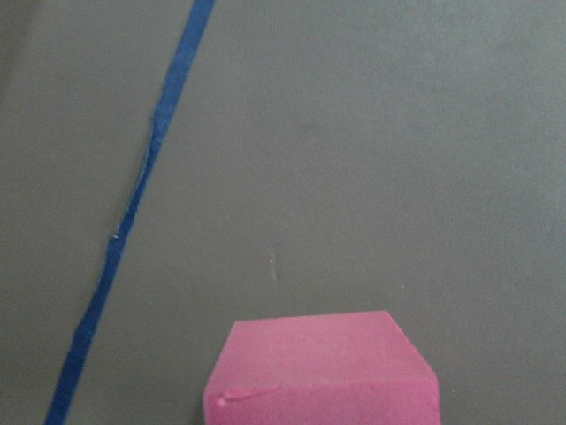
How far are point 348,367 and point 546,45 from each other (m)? about 0.167 m
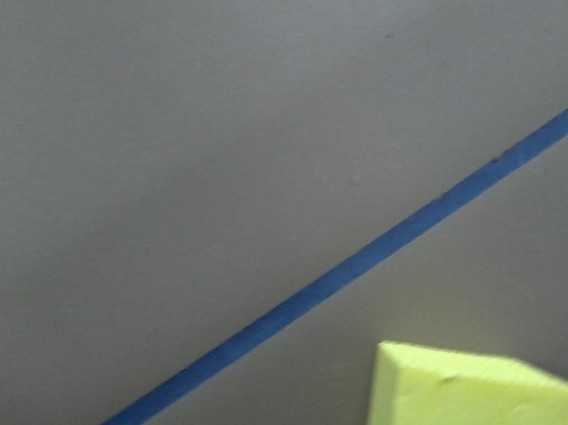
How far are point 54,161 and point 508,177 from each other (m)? about 0.209 m
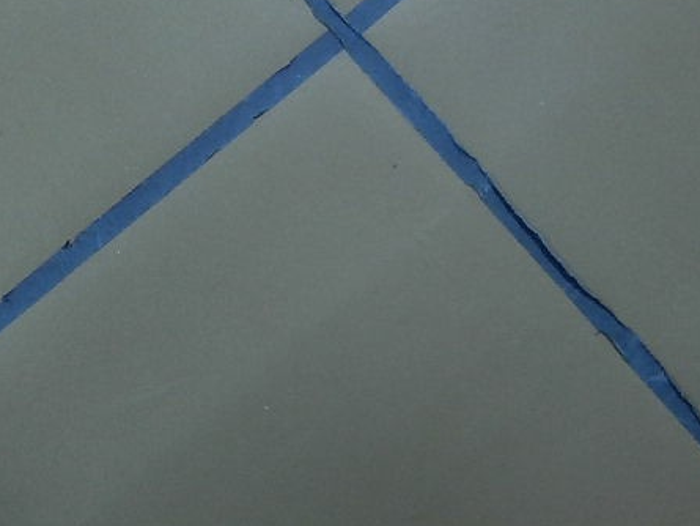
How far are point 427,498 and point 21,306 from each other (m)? about 0.168 m
